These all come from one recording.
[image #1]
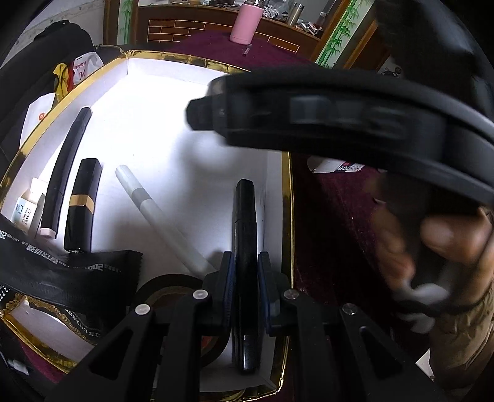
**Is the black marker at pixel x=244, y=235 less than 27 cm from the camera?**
Yep

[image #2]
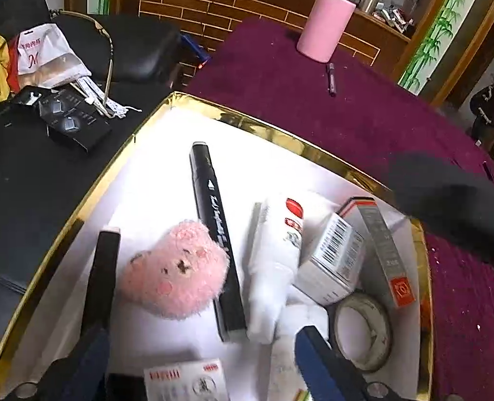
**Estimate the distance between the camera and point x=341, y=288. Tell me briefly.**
Around 16.6 cm.

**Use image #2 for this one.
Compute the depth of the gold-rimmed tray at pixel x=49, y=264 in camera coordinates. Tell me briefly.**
Roughly 10.8 cm from the viewpoint.

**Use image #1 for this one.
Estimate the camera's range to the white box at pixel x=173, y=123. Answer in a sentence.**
Its depth is about 17.2 cm.

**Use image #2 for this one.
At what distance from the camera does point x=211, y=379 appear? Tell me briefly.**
About 10.6 cm from the camera.

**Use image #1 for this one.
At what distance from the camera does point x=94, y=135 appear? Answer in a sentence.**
Point x=94, y=135 sits about 13.4 cm away.

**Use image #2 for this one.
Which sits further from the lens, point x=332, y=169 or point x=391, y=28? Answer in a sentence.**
Point x=391, y=28 is deeper.

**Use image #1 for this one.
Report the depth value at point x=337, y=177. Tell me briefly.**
Estimated at 22.4 cm.

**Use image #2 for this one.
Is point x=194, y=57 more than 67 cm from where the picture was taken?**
Yep

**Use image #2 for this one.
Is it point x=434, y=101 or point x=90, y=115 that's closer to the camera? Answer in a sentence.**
Point x=90, y=115 is closer.

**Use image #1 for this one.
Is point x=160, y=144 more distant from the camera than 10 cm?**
Yep

